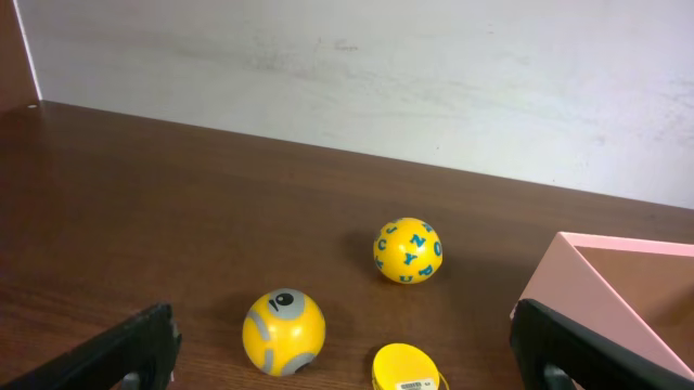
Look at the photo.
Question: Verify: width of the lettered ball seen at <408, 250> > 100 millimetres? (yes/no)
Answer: no

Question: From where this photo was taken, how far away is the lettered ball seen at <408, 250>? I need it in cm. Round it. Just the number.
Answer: 32

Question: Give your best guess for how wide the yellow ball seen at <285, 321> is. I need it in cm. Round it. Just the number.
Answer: 5

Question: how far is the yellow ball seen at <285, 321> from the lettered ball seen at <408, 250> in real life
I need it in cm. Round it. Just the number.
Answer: 14

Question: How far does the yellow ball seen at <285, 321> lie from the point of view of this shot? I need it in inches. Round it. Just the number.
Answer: 9

